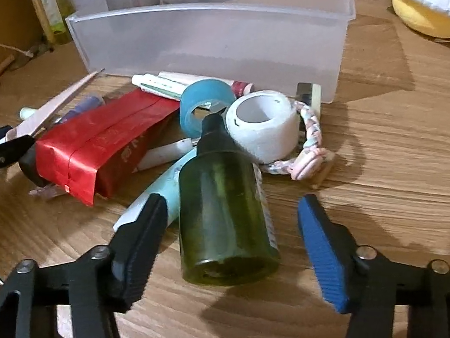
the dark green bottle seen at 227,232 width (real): 3.5 centimeters.
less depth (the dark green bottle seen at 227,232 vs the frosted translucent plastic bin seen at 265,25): The dark green bottle.
